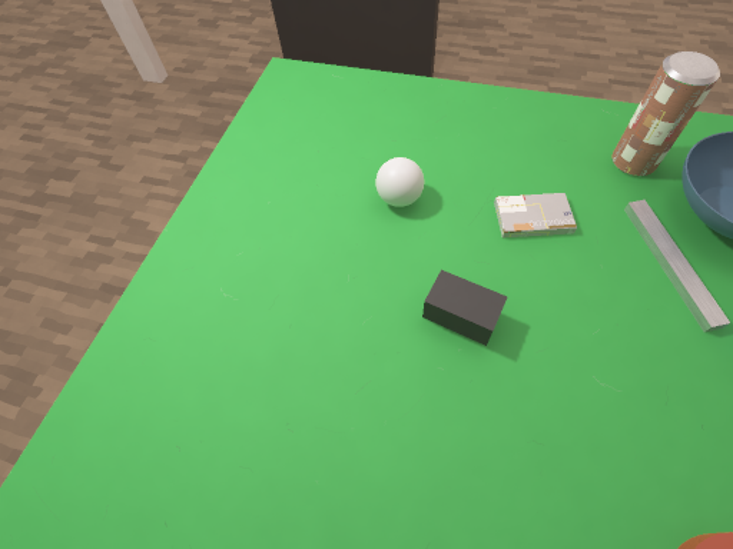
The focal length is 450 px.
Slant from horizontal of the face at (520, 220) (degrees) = 0
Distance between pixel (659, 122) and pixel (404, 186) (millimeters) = 280
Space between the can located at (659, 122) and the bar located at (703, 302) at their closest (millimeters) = 45
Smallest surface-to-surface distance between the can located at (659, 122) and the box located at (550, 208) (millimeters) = 87
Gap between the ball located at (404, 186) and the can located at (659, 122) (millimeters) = 242
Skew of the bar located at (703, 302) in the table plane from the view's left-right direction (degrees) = 79
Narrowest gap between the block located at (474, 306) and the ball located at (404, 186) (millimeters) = 104
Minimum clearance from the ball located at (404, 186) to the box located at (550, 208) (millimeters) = 86
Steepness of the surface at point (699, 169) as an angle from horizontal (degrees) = 49
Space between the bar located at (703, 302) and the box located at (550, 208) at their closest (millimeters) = 66
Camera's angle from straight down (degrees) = 32
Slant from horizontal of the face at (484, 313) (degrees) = 0
